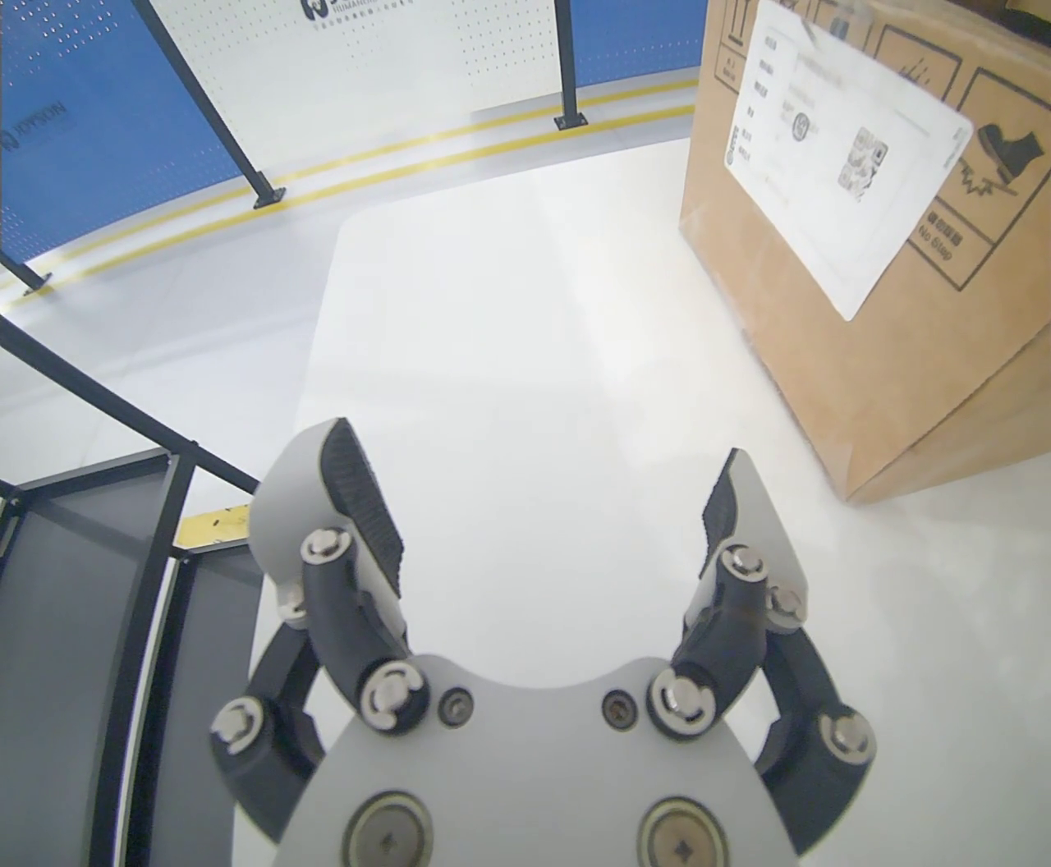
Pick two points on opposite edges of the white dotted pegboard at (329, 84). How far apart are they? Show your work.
Actual span ≈ 175.7 cm
Opposite edges: (202, 84), (559, 84)
Span in the image = 559 − 202 = 357 px
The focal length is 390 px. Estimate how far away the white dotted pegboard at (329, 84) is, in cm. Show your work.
Depth = focal length × actual span ÷ span in the image = 390 × 175.7 ÷ 357 = 191.9 cm
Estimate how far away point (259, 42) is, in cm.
156.3
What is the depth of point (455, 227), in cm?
36.0
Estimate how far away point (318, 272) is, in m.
1.535
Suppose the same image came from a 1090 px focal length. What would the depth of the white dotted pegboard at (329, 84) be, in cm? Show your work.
Depth = focal length × actual span ÷ span in the image = 1090 × 175.7 ÷ 357 = 536.5 cm
